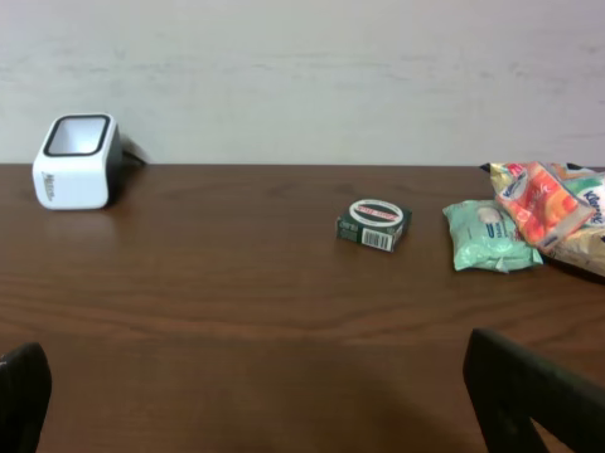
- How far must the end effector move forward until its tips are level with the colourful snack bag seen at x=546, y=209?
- approx. 26.3 cm
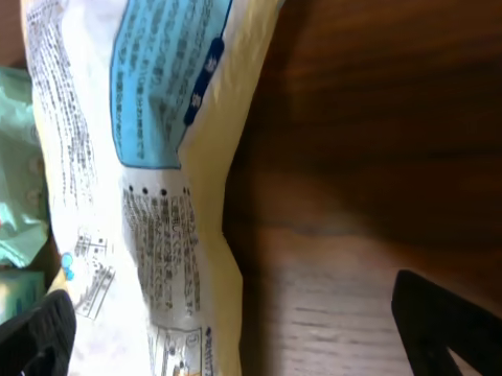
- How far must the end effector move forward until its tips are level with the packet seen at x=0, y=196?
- approx. 8.0 cm
